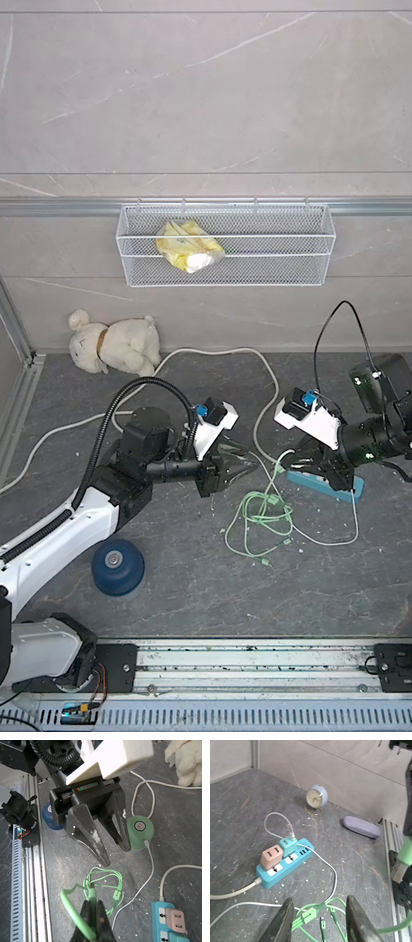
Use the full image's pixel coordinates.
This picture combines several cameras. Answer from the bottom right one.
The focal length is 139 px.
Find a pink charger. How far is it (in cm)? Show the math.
Location: (271, 859)
Edges: (260, 864), (282, 850)
Size in the image = sqrt((282 - 260)^2 + (864 - 850)^2) = 26 px
Real size: about 5.5 cm
Distance from the camera = focal length * real size / size in the image = 139 * 5.5 / 26 = 29.4 cm
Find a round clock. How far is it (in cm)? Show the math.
Location: (316, 796)
Edges: (306, 796), (326, 802)
Size in the image = sqrt((326 - 306)^2 + (802 - 796)^2) = 21 px
Real size: about 8.4 cm
Distance from the camera = focal length * real size / size in the image = 139 * 8.4 / 21 = 55.6 cm
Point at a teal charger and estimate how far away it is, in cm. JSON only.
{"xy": [288, 847], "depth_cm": 33.0}
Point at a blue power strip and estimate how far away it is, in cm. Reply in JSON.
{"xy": [281, 873], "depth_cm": 32.6}
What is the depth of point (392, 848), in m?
0.560
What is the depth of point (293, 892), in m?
0.332
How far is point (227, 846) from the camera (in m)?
0.367
